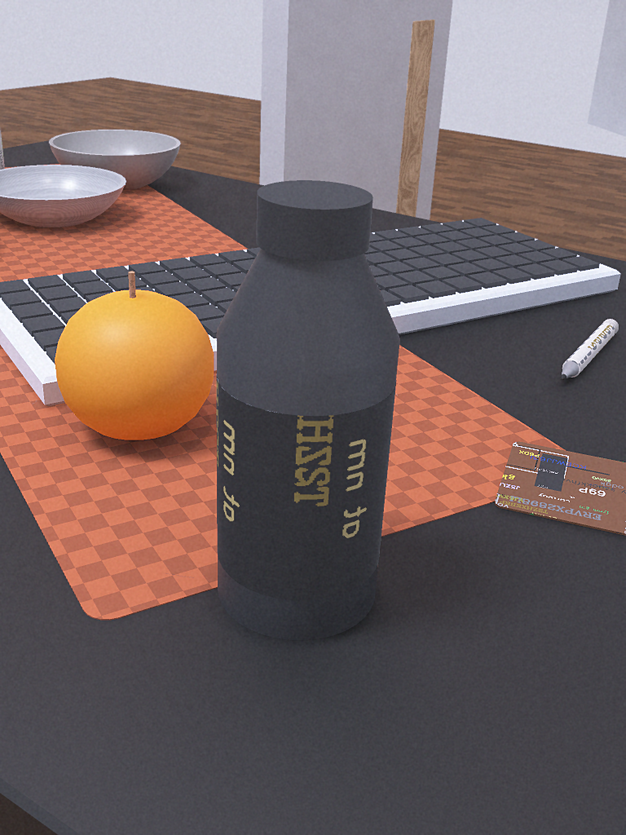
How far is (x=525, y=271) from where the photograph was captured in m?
0.54

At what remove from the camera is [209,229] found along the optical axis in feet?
2.12

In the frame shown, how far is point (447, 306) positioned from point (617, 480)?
166 mm

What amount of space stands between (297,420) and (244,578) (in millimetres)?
58

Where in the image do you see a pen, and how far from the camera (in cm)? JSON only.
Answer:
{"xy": [589, 349], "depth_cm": 46.1}

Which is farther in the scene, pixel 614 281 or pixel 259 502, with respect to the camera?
pixel 614 281

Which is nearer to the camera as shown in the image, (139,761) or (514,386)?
(139,761)

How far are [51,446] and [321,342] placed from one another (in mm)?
176

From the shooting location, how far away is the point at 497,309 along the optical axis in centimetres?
51.6

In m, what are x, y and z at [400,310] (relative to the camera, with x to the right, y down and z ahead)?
(0.046, -0.057, 0.481)

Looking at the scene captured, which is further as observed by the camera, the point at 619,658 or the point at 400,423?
the point at 400,423

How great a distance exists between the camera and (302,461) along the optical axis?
0.795 feet

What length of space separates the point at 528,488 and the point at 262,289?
0.16 m

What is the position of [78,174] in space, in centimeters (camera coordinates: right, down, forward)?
(-17.6, -18.3, 68.4)

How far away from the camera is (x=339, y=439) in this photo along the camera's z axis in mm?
241

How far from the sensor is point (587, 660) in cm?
27.0

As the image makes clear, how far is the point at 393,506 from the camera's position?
0.34 metres

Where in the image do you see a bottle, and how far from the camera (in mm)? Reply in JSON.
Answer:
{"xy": [304, 417], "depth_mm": 236}

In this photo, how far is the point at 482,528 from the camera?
0.33m
